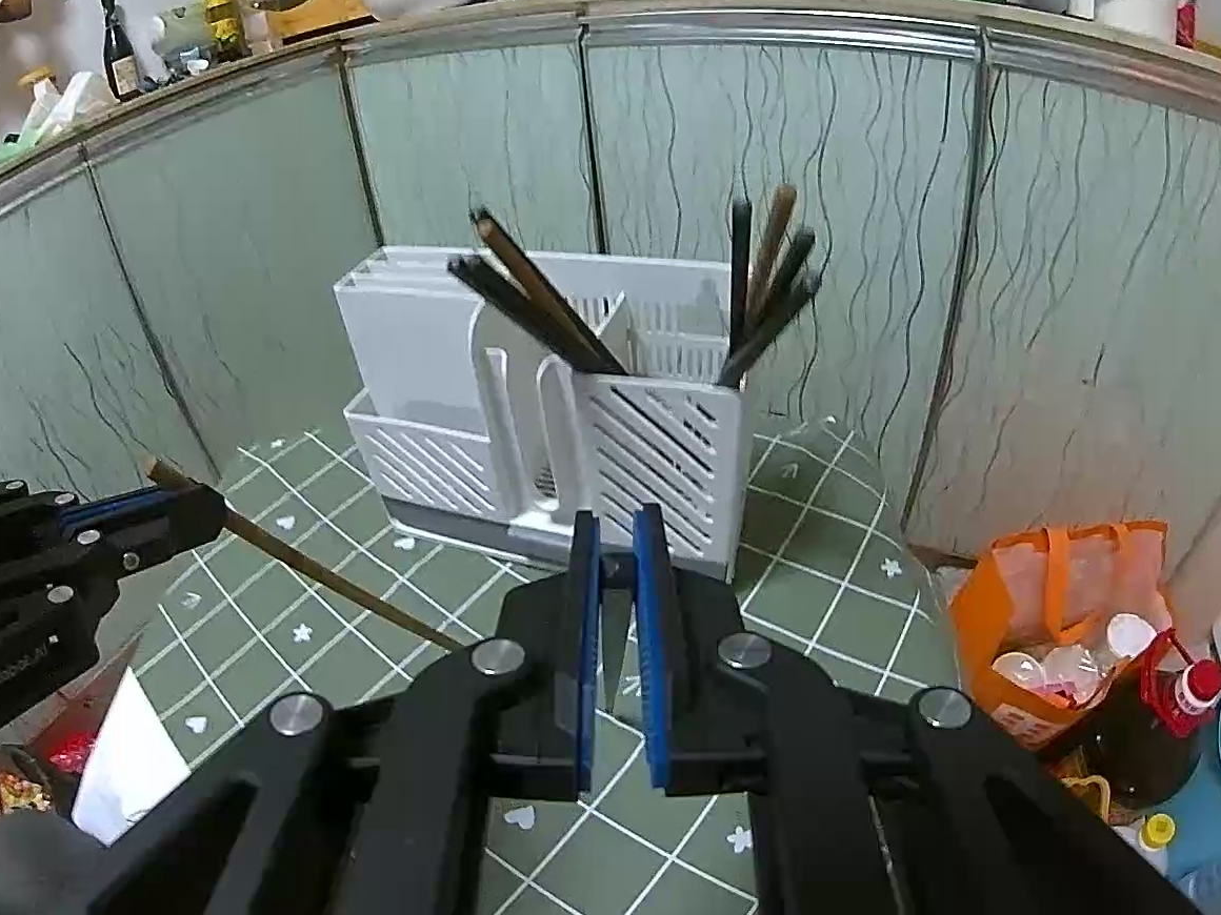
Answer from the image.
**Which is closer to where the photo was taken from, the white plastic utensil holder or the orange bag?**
the white plastic utensil holder

